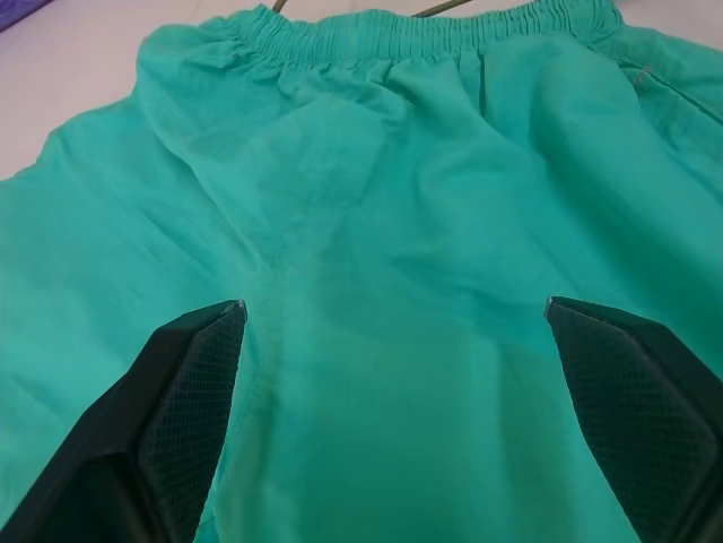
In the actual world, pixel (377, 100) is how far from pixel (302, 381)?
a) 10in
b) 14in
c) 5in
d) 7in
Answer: c
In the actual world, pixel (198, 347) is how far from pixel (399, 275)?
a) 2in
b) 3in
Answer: b
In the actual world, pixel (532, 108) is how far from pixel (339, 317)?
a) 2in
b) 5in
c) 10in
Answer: b
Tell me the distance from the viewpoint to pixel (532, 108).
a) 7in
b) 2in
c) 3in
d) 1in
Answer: a
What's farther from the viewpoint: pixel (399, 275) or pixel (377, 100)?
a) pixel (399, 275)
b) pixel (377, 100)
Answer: b
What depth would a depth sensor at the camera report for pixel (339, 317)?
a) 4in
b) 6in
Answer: b
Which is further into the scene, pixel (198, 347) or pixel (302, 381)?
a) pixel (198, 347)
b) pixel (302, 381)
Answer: b
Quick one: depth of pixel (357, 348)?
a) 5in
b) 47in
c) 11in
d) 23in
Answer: a
